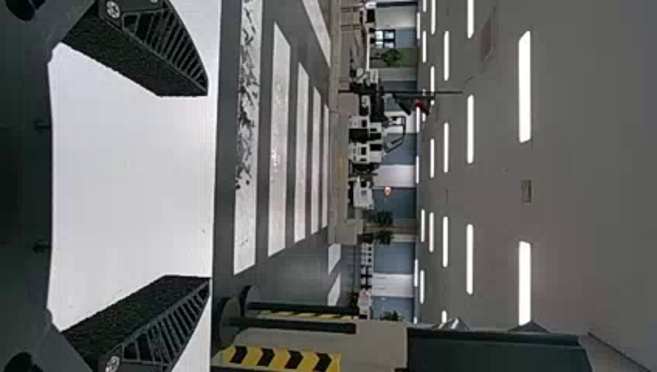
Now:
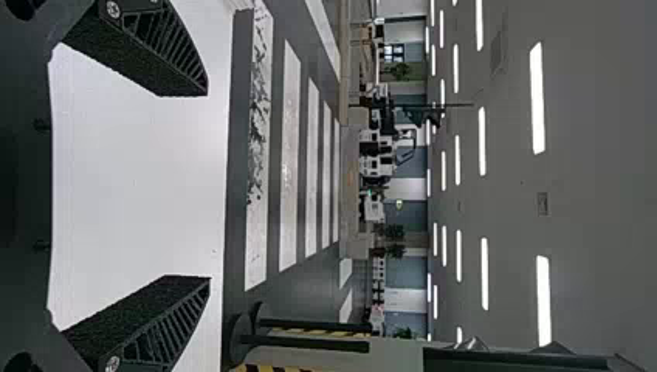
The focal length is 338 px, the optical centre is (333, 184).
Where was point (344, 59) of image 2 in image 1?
[335, 44]
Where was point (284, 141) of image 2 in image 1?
[273, 127]
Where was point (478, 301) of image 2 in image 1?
[462, 286]
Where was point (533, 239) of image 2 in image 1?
[517, 225]
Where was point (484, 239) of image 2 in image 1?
[469, 225]
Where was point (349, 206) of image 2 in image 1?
[338, 193]
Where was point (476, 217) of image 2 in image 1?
[463, 204]
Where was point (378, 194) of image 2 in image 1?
[367, 181]
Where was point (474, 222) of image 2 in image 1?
[461, 209]
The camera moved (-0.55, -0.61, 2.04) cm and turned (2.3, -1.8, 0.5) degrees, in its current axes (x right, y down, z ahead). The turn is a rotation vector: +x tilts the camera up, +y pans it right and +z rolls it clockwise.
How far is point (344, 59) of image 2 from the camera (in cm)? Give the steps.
In image 1: (335, 44)
Lens distortion: small
Corrected for the turn = (335, 44) rotated by (-2.3, 1.8, -0.5) degrees = (344, 60)
Disparity in y = 60 - 59 = 1 px, too small to triangulate
Estimated depth ≈ 664.9 cm
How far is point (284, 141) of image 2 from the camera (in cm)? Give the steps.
In image 1: (273, 127)
Lens distortion: small
Corrected for the turn = (273, 127) rotated by (-2.3, 1.8, -0.5) degrees = (284, 142)
Disparity in y = 142 - 141 = 1 px, too small to triangulate
Estimated depth ≈ 322.4 cm
